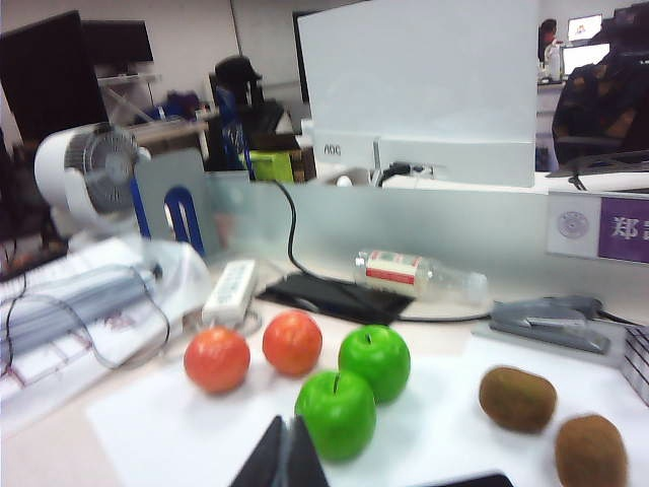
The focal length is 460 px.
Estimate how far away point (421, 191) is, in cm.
70.4
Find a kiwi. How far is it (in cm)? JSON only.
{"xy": [517, 398], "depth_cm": 43.2}
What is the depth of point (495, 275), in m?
0.682
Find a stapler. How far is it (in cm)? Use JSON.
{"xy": [553, 320], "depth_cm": 56.2}
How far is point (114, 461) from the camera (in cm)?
48.8
